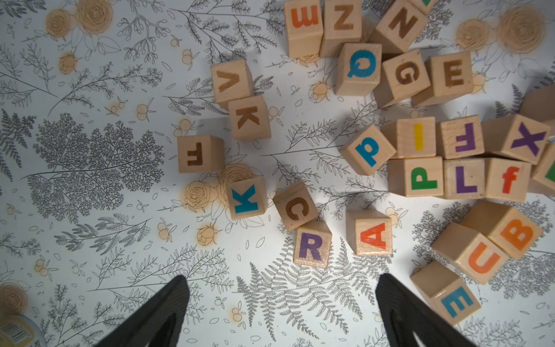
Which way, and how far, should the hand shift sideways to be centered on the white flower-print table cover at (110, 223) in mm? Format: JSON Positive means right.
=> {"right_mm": -179}
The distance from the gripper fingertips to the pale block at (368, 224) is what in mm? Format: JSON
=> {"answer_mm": 97}
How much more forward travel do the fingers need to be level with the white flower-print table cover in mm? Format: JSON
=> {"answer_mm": 98}
